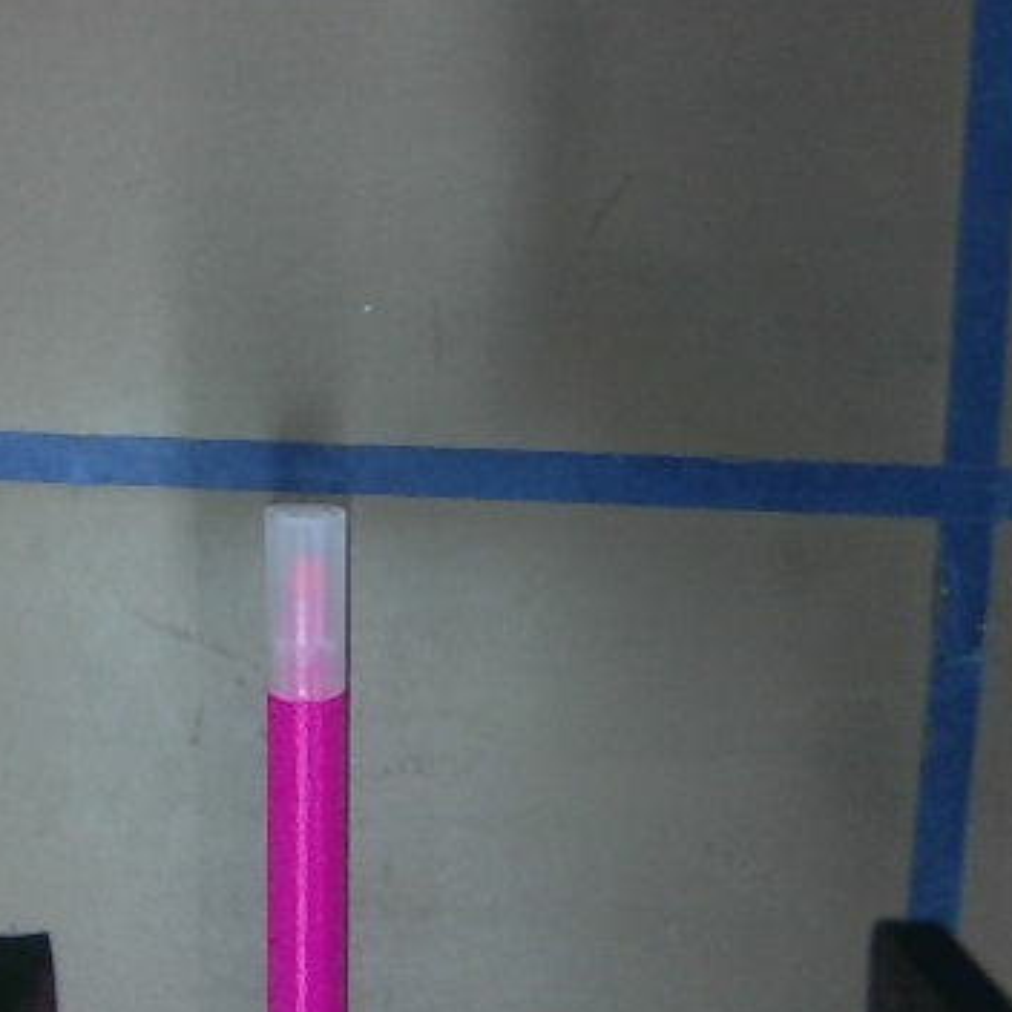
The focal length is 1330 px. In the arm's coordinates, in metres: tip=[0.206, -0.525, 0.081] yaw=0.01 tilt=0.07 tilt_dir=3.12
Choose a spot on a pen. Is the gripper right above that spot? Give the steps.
Pen: pixel (306, 533)
Where the gripper would land: (454, 706)
Gap right in the image ~ -0.028 m
Gap up in the image ~ 0.037 m
Image right, in the arm's axes = (cos(yaw), sin(yaw)) = (cos(0.01), sin(0.01)) = (1.000, 0.010)
Image up, in the arm's axes = (-sin(yaw), cos(yaw)) = (-0.010, 1.000)
Move = gap right * image right + gap up * image up = -0.028 * (1.000, 0.010) + 0.037 * (-0.010, 1.000) = (-0.028, 0.037) m
New position = tip + move = (0.206, -0.525) + (-0.028, 0.037) = (0.178, -0.488) m
Length of the move = sqrt((-0.028)**2 + 0.037**2) = 0.046 m
Lined up (within 0.02 m)? 0.046 >= 0.02, so no
